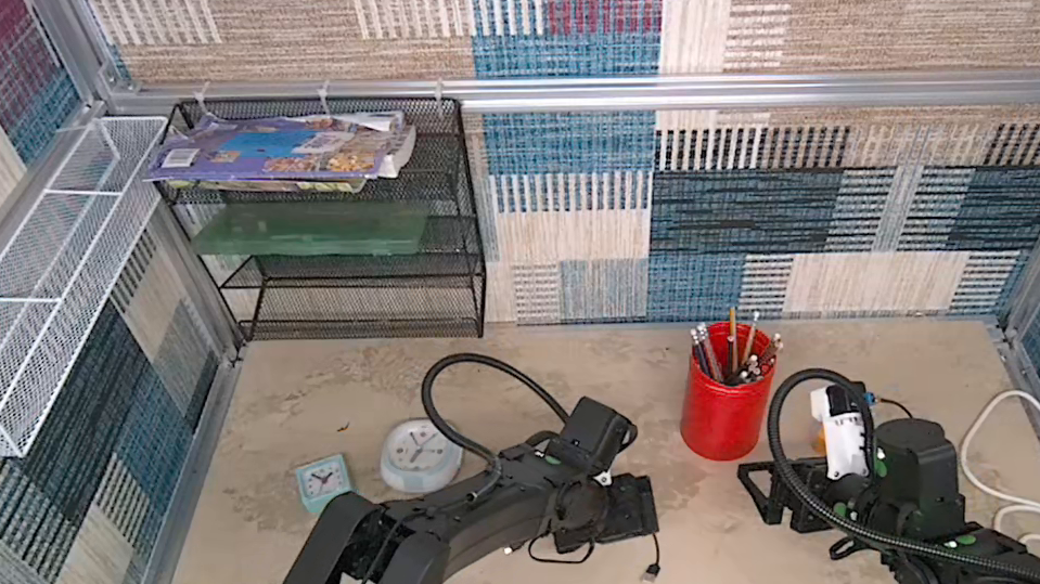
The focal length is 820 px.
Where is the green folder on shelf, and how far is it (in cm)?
(234, 228), 101.5 cm
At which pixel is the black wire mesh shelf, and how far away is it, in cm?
(402, 249), 96.2 cm
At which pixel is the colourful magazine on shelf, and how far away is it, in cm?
(287, 147), 84.3 cm
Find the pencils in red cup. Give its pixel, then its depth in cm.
(732, 361), 103.6 cm
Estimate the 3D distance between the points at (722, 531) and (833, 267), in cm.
44.8
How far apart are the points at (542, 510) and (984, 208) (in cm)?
80.3
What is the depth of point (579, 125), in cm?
101.8
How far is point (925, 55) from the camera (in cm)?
95.1
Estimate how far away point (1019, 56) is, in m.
0.955
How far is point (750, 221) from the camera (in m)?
1.139
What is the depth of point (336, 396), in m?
1.164
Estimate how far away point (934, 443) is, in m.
0.686
